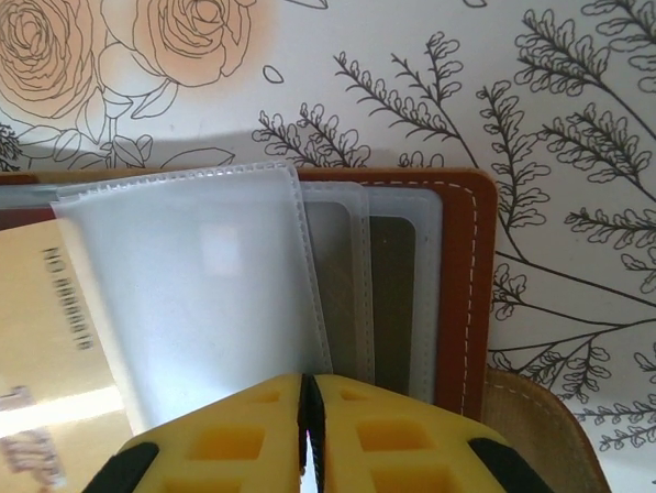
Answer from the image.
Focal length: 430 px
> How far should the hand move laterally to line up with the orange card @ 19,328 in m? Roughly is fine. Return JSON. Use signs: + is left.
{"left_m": 0.06}
